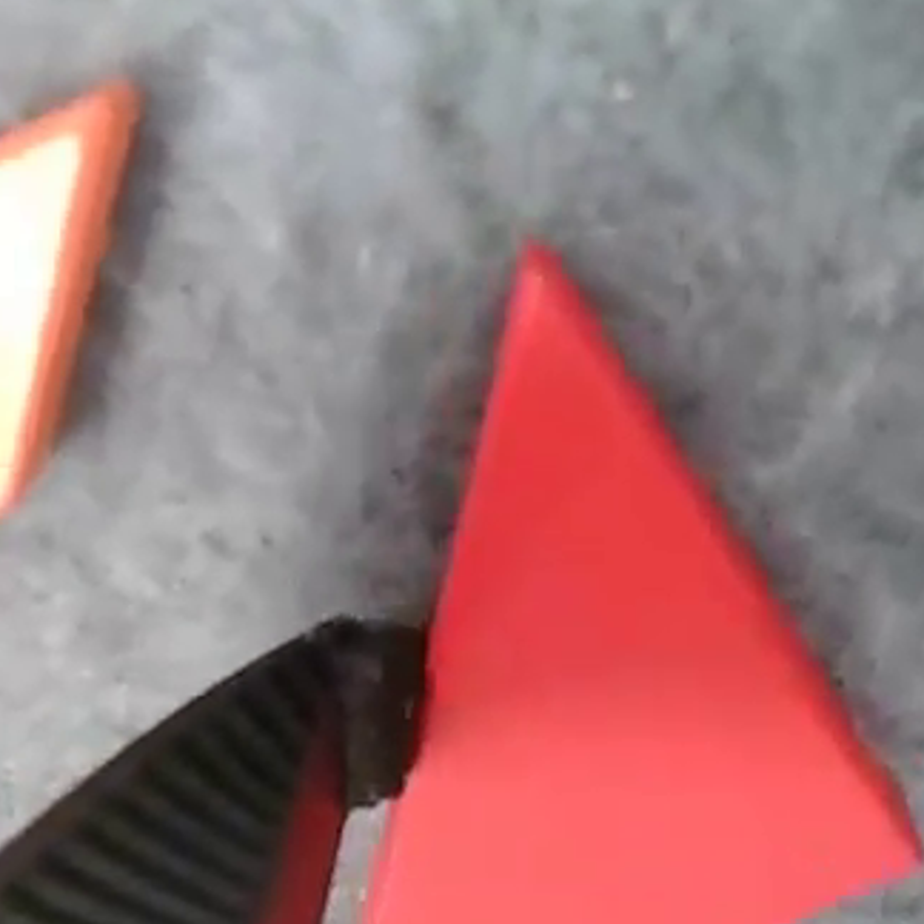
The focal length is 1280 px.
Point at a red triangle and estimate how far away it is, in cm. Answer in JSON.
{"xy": [645, 785], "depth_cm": 11.7}
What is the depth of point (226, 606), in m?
0.114
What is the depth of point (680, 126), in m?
0.092
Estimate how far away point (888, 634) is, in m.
0.112
